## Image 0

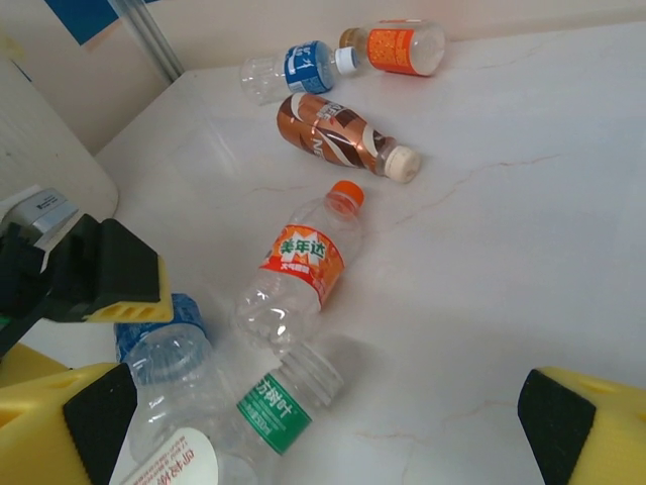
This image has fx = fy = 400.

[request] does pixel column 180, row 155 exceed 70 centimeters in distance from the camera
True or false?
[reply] false
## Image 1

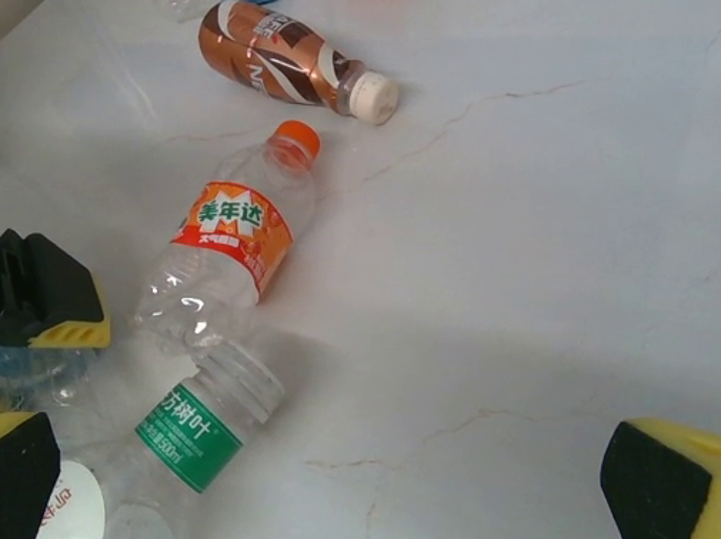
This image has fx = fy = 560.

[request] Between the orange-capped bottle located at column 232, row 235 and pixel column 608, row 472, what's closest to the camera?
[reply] pixel column 608, row 472
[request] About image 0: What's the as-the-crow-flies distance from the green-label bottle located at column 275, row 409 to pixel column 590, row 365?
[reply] approximately 18.4 centimeters
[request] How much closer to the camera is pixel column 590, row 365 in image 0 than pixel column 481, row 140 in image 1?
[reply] 11.8 centimeters
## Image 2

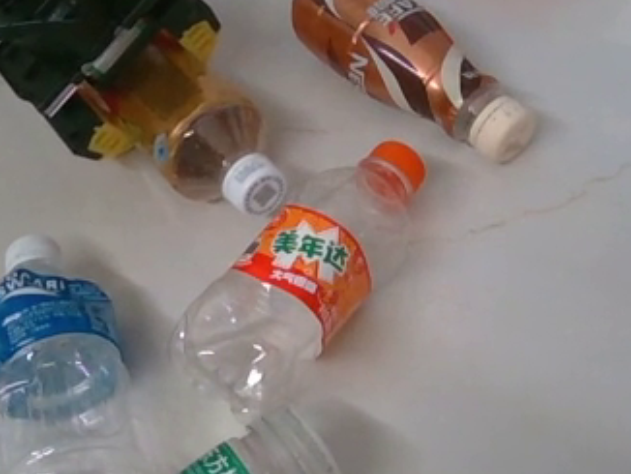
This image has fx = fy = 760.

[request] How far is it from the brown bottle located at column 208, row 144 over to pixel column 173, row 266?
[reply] approximately 7.2 centimeters
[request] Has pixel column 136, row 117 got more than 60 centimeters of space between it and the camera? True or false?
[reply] false
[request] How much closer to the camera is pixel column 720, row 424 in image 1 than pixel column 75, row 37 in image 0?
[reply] 45.6 centimeters
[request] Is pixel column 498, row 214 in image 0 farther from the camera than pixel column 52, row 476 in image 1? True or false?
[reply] true
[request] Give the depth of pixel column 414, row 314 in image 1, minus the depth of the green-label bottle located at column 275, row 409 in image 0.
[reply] 6.1 centimeters
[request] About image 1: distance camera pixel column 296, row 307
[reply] approximately 30.9 centimeters
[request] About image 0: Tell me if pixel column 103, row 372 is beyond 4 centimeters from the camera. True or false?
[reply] true
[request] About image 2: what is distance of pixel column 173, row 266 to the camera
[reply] approximately 41.6 centimeters
